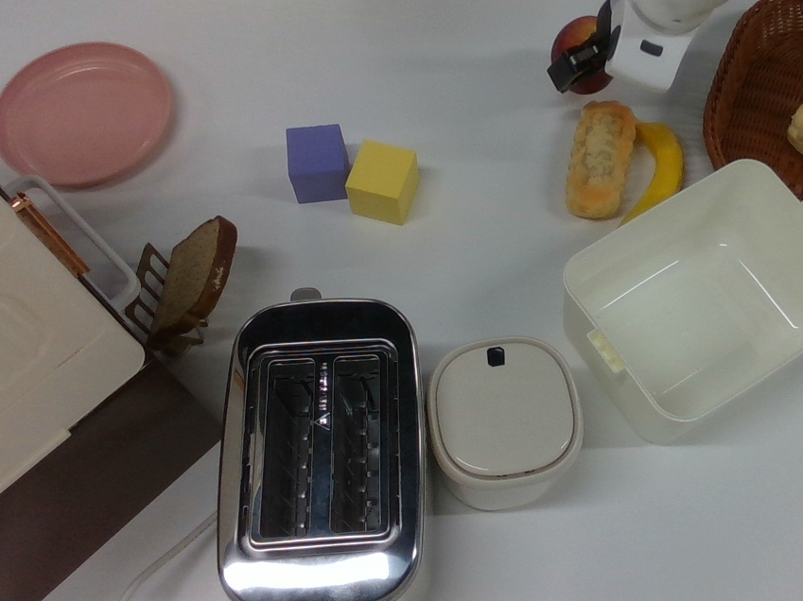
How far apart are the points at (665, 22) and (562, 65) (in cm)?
15.8
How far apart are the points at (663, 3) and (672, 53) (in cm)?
5.7
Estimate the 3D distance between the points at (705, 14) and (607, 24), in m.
0.108
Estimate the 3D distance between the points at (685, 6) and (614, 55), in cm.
8.1
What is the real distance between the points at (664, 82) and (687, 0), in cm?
9.2
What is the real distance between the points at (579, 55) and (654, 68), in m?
0.116
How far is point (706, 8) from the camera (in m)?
0.735
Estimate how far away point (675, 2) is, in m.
0.732
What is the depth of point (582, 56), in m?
0.883
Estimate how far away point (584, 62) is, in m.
0.922
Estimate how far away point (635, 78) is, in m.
0.794
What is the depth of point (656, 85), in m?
0.799
